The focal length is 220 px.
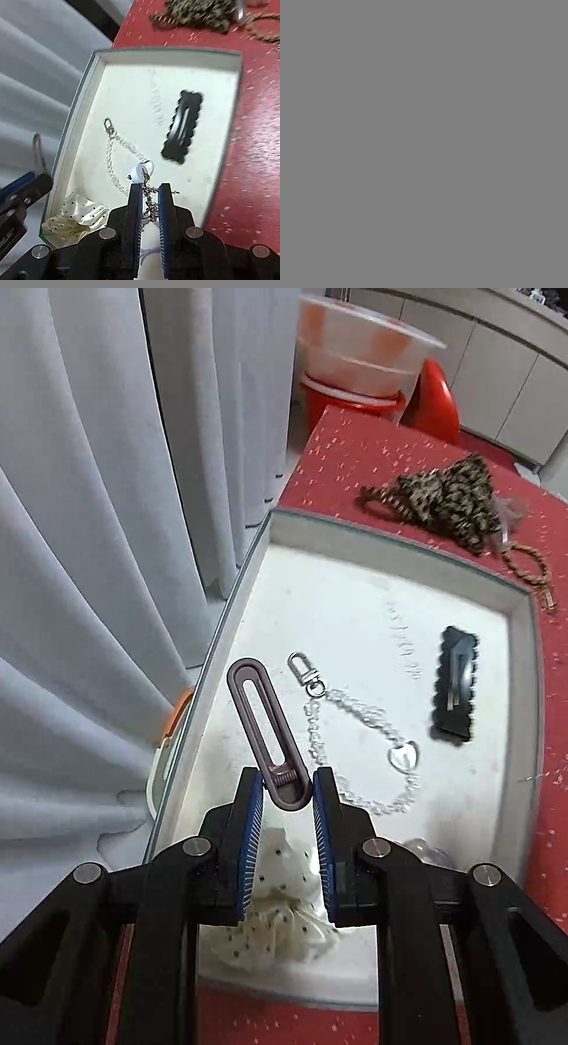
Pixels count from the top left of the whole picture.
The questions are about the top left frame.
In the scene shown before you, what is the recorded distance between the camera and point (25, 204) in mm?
164

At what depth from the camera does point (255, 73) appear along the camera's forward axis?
0.715 ft

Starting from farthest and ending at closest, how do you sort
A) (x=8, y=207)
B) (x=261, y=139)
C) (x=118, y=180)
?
(x=118, y=180) > (x=261, y=139) > (x=8, y=207)

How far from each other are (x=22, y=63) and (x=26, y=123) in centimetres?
13.1

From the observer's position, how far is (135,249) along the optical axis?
0.233ft

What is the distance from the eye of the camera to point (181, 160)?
0.236m

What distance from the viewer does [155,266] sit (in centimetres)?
22.3

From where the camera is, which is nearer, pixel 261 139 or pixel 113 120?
pixel 261 139

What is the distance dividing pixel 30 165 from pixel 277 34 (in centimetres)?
54.0

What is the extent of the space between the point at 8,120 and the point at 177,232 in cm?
43.0

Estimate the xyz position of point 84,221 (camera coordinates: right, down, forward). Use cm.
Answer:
(-6.9, 10.1, 25.6)

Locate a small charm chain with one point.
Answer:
[149,199]

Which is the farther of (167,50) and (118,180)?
(118,180)

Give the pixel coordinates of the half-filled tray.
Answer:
(232, 107)

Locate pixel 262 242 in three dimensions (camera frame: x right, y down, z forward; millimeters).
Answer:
(122, 104, 178)

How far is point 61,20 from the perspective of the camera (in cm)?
40.5

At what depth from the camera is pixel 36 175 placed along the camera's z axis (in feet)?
0.697

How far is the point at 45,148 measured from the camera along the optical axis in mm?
463

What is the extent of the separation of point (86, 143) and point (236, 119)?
20.4cm
